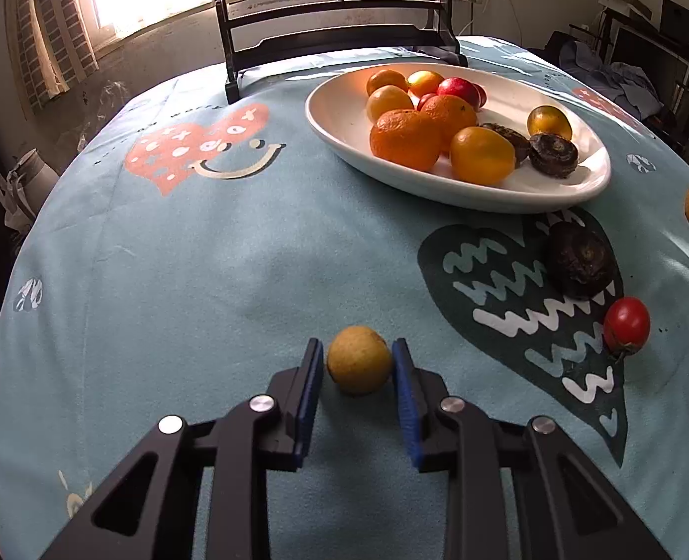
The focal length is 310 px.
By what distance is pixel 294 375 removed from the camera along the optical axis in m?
0.10

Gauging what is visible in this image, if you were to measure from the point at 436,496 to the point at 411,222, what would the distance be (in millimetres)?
140

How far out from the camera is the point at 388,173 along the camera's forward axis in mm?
152

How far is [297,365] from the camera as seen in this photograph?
12.7 centimetres

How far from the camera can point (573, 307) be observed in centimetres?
13.3

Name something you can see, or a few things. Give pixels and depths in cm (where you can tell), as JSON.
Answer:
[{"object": "white plate", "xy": [341, 117], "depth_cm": 23.5}, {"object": "red cherry tomato", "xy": [626, 325]}, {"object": "small yellow fruit", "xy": [359, 367], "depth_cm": 10.8}, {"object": "light-blue patterned tablecloth", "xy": [181, 271], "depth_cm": 15.8}, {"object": "dark wrinkled fruit", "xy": [581, 262], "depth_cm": 12.6}]

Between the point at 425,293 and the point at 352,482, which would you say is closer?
the point at 352,482

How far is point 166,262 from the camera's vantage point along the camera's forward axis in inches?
6.36

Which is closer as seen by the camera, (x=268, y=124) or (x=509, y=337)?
(x=509, y=337)

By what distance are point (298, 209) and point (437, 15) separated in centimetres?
46.2

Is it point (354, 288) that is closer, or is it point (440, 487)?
point (440, 487)

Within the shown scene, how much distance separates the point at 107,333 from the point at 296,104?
0.27m

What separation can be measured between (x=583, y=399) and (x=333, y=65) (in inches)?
18.65

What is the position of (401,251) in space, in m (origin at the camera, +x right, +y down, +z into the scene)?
(0.030, -0.015, 0.158)

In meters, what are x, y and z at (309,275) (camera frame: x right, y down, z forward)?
(-0.018, -0.002, 0.153)

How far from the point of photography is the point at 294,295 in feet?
0.48

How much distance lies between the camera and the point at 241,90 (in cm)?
34.6

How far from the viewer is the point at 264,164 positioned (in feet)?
0.71
